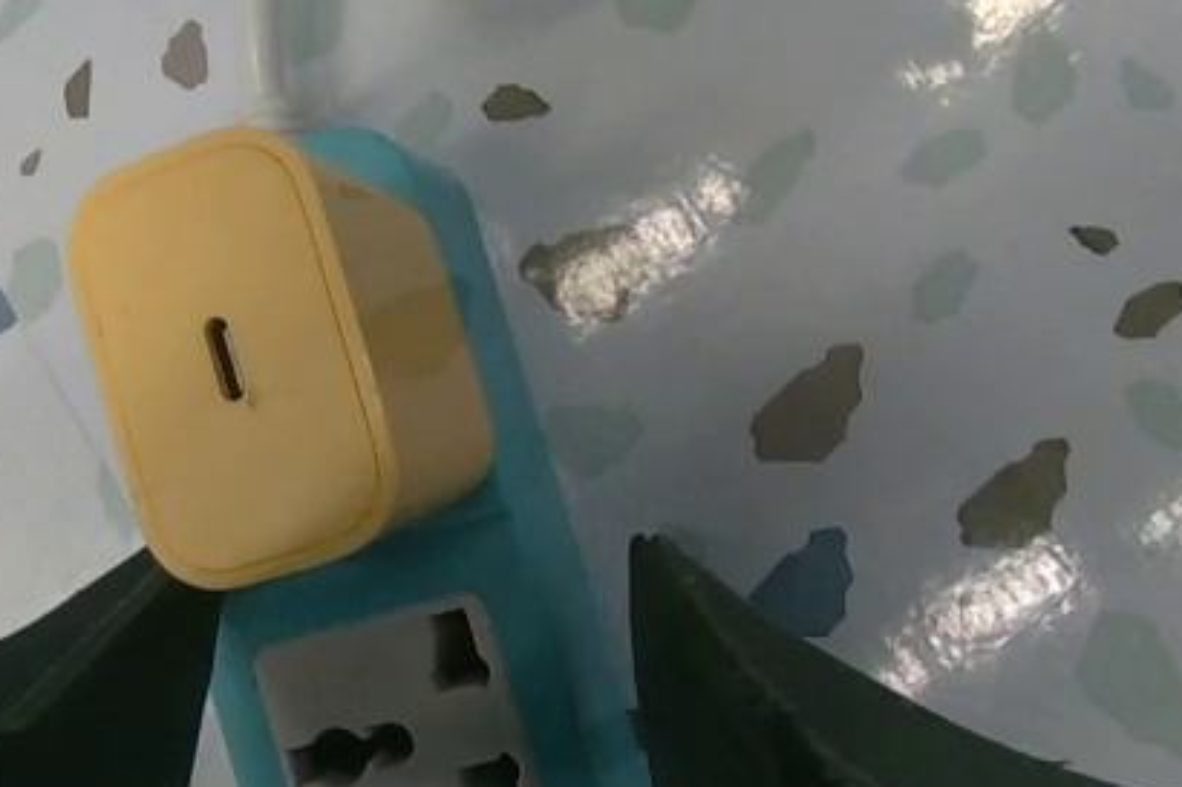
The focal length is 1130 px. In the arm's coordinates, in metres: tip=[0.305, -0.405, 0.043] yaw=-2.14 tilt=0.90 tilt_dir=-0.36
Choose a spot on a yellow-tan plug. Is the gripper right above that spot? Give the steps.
Yellow-tan plug: at (278, 358)
Where the gripper would land: (420, 555)
Error right in the picture ~ -0.001 m
Error up in the picture ~ 0.024 m
Picture right, in the arm's axes = (cos(yaw), sin(yaw)) = (cos(-2.14), sin(-2.14)) = (-0.539, -0.842)
Picture up, in the arm's axes = (-sin(yaw), cos(yaw)) = (0.842, -0.539)
Move = error right * picture right + error up * picture up = -0.001 * (-0.539, -0.842) + 0.024 * (0.842, -0.539) = (0.021, -0.012) m
Goal = tip + move = (0.305, -0.405) + (0.021, -0.012) = (0.326, -0.417) m
Distance to move = sqrt(0.021**2 + (-0.012)**2) = 0.024 m
Lined up (within 0.02 m)? 0.024 >= 0.02, so no
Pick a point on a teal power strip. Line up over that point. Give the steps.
Teal power strip: at (540, 534)
Where the gripper would land: (420, 555)
Error right in the picture ~ 0.015 m
Error up in the picture ~ 0.002 m
Picture right, in the arm's axes = (cos(yaw), sin(yaw)) = (cos(-2.14), sin(-2.14)) = (-0.539, -0.842)
Picture up, in the arm's axes = (-sin(yaw), cos(yaw)) = (0.842, -0.539)
Move = error right * picture right + error up * picture up = 0.015 * (-0.539, -0.842) + 0.002 * (0.842, -0.539) = (-0.006, -0.014) m
Goal = tip + move = (0.305, -0.405) + (-0.006, -0.014) = (0.299, -0.419) m
Distance to move = sqrt((-0.006)**2 + (-0.014)**2) = 0.015 m
Already lined up (within 0.02 m)? 0.015 < 0.02, so yes
